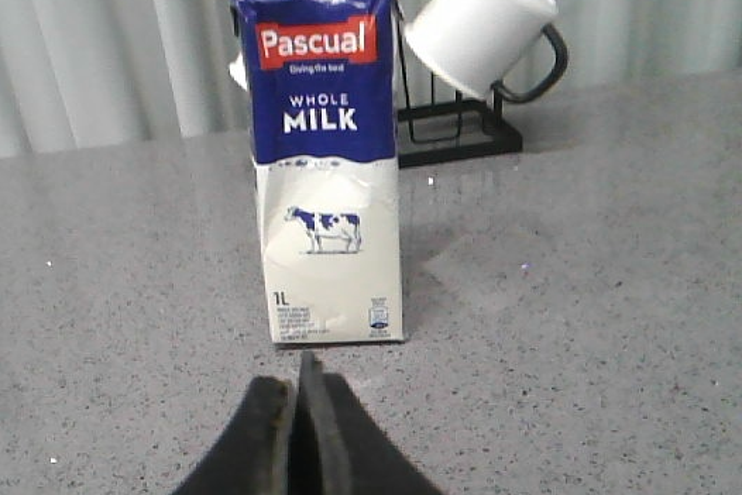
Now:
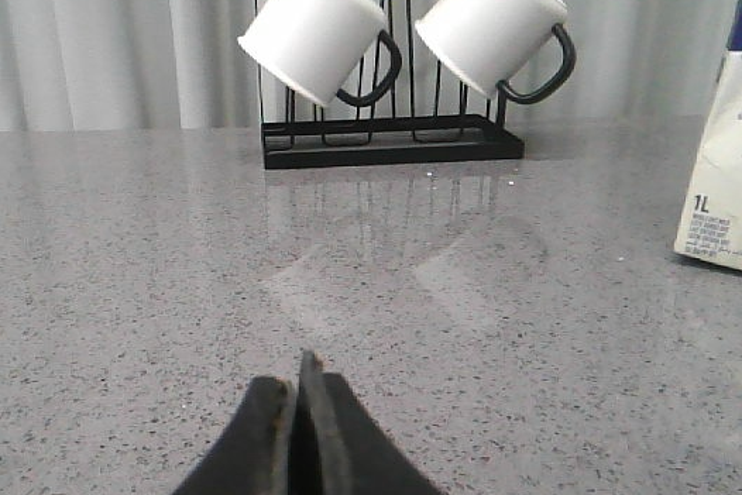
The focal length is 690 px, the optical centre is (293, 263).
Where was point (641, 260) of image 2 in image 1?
[638, 285]
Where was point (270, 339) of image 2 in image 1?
hidden
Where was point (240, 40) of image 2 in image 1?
[231, 66]
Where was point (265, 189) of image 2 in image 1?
hidden
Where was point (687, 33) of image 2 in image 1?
out of view
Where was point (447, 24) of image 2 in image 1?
[437, 32]
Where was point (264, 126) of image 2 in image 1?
hidden
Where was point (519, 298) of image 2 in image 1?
[520, 345]
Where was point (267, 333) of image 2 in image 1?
hidden
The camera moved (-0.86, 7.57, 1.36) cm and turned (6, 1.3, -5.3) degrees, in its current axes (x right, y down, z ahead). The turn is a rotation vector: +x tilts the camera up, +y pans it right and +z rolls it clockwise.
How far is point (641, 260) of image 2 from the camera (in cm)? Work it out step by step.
In image 1: (638, 285)
Lens distortion: small
Without the rotation = (638, 285) rotated by (-6, -1.3, 5.3) degrees = (616, 388)
Shift in y = 388 - 260 = 128 px
Pixels from centre = 388 - 263 = 125 px
Depth = (focal length × move down - pixels from centre × move ahead) / shift = (690 × 7.57 - 125 × 1.36) / 128 = (5223.3 - 170) / 128 = 5053.3 / 128 = 39.5 cm
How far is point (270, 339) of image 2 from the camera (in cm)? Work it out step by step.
In image 1: hidden, so can't triangulate
Depth by eye ≈ 32.2 cm
